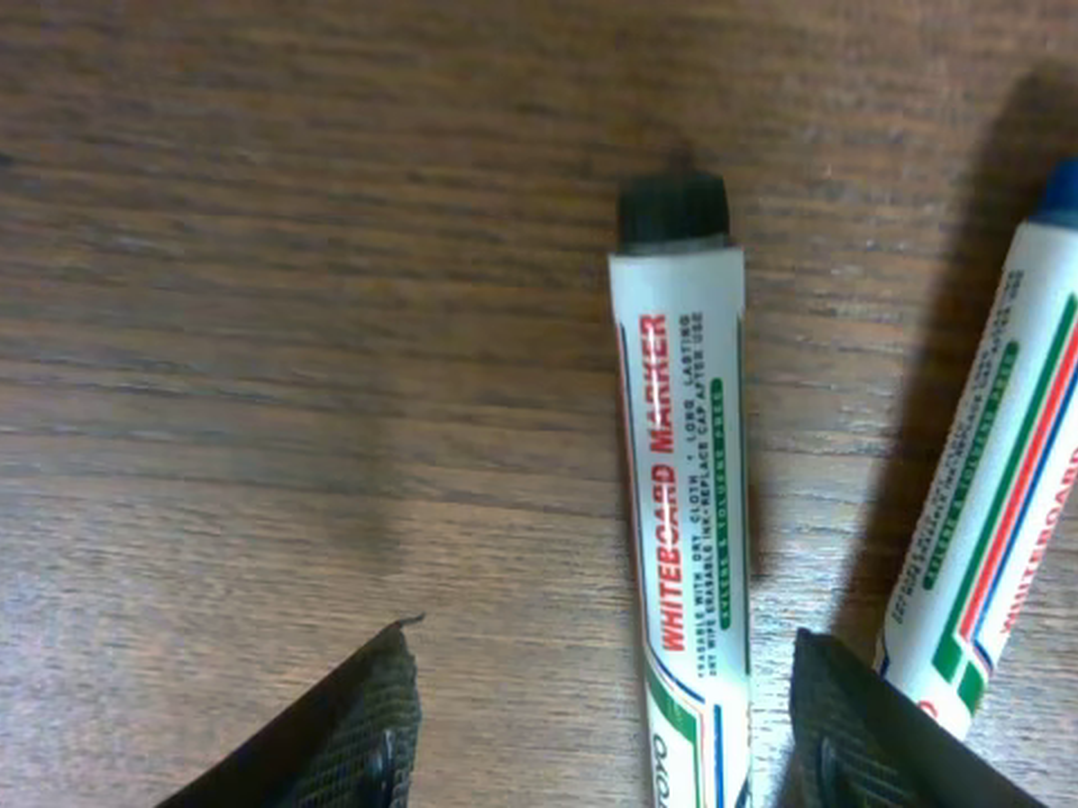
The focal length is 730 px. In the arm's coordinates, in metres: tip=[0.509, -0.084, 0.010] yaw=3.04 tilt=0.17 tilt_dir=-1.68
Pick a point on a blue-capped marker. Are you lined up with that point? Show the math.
Blue-capped marker: at (1031, 452)
Going straight down, the gripper lands at: (608, 601)
Error right in the picture: about 0.050 m
Error up in the picture: about 0.029 m
Picture right, in the arm's axes = (cos(yaw), sin(yaw)) = (cos(3.04), sin(3.04)) = (-0.995, 0.101)
Picture up, in the arm's axes = (-sin(yaw), cos(yaw)) = (-0.101, -0.995)
Move = error right * picture right + error up * picture up = 0.050 * (-0.995, 0.101) + 0.029 * (-0.101, -0.995) = (-0.053, -0.024) m
Target = tip + move = (0.509, -0.084) + (-0.053, -0.024) = (0.456, -0.108) m
Length of the move = sqrt((-0.053)^2 + (-0.024)^2) = 0.058 m
Lined up (within 0.02 m)? 0.058 >= 0.02, so no
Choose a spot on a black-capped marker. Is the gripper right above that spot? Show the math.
Black-capped marker: at (677, 452)
Going straight down, the gripper lands at: (608, 601)
Error right in the picture: about 0.008 m
Error up in the picture: about 0.029 m
Picture right, in the arm's axes = (cos(yaw), sin(yaw)) = (cos(3.04), sin(3.04)) = (-0.995, 0.101)
Picture up, in the arm's axes = (-sin(yaw), cos(yaw)) = (-0.101, -0.995)
Move = error right * picture right + error up * picture up = 0.008 * (-0.995, 0.101) + 0.029 * (-0.101, -0.995) = (-0.011, -0.028) m
Target = tip + move = (0.509, -0.084) + (-0.011, -0.028) = (0.498, -0.112) m
Length of the move = sqrt((-0.011)^2 + (-0.028)^2) = 0.030 m
Lined up (within 0.02 m)? 0.030 >= 0.02, so no
